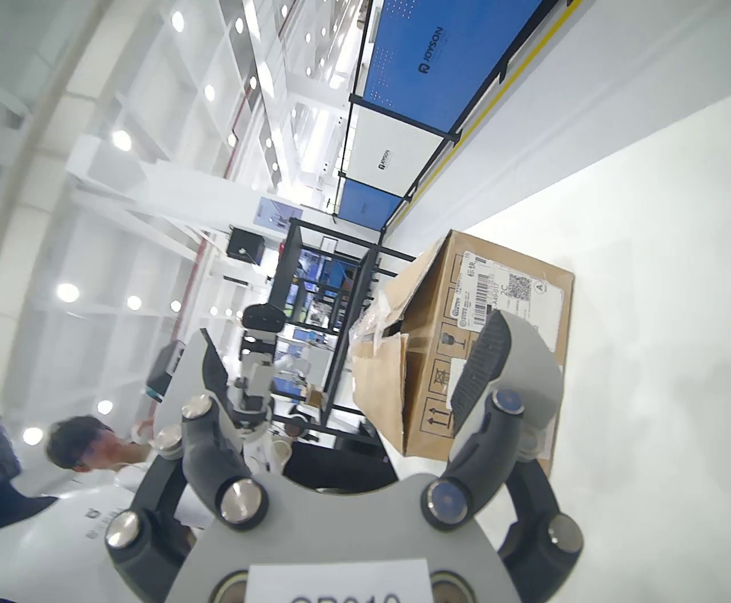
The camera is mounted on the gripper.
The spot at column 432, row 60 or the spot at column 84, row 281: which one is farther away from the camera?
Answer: spot at column 84, row 281
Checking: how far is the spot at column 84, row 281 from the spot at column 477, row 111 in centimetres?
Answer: 556.8
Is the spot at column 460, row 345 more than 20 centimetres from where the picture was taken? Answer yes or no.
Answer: Yes.
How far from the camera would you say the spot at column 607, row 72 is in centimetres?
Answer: 109.5
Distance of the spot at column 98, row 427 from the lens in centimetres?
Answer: 101.9
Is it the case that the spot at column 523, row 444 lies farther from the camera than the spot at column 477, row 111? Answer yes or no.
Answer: No.
